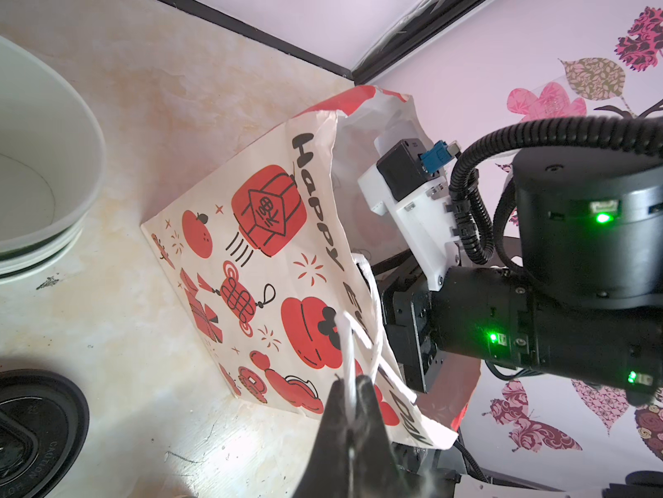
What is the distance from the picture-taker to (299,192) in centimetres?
15.9

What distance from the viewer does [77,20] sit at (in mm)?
284

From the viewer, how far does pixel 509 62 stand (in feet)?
1.66

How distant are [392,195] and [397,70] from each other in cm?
61.5

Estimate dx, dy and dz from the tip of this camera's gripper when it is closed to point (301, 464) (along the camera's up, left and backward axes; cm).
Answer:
(-22.2, 4.4, -29.2)

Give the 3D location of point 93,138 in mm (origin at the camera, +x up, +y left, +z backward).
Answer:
(50, 115, -141)

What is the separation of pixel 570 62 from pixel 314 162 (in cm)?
59.2

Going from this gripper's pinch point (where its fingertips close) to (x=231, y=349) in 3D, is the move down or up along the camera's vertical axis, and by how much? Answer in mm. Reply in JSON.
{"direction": "down", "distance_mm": 43}

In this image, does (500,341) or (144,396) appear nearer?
(500,341)

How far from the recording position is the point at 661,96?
0.39m

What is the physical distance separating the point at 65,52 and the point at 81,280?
204 mm

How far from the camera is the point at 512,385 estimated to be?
0.63 meters

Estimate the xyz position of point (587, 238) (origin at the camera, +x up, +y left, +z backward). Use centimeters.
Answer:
(0.4, -9.9, -10.1)

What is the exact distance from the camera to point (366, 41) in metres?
0.61

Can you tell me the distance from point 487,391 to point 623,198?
0.73 m

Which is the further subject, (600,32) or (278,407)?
(600,32)

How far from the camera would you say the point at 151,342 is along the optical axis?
11.42 inches

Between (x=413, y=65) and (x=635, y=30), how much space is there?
0.38m

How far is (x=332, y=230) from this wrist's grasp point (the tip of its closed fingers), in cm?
7.7

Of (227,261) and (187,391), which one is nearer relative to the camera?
(227,261)

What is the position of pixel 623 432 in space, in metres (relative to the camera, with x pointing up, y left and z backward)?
(-0.331, -0.564, -0.516)

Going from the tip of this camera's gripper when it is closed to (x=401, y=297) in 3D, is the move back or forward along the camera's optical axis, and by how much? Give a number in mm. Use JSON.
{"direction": "forward", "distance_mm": 72}

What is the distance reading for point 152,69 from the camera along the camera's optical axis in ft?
1.08

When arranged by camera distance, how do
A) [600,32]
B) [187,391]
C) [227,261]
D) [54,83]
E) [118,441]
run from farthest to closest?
[600,32]
[187,391]
[118,441]
[227,261]
[54,83]

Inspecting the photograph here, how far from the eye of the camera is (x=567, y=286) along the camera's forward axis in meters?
0.12

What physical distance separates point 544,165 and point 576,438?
0.75 metres

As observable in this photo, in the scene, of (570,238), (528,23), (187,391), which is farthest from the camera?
(528,23)
